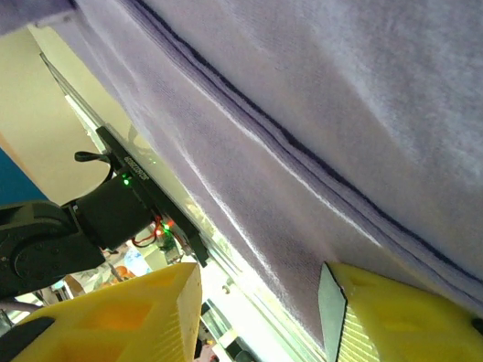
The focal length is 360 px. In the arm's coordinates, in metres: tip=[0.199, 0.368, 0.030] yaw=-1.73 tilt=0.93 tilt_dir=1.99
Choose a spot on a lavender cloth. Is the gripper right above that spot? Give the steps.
Lavender cloth: at (299, 29)
Going straight down, the gripper lands at: (309, 237)
Error right in the picture ≈ -0.012 m
Error up in the picture ≈ 0.061 m
Picture right, in the arm's axes = (cos(yaw), sin(yaw)) = (cos(-1.73), sin(-1.73)) = (-0.159, -0.987)
Picture up, in the arm's axes = (-sin(yaw), cos(yaw)) = (0.987, -0.159)
Move = error right × picture right + error up × picture up = -0.012 × (-0.159, -0.987) + 0.061 × (0.987, -0.159) = (0.062, 0.002) m
New position = tip + move = (0.199, 0.368) + (0.062, 0.002) = (0.261, 0.370) m
Length of the move = √(0.062² + 0.002²) = 0.062 m
Lined up (within 0.02 m)? 0.062 ≥ 0.02, so no
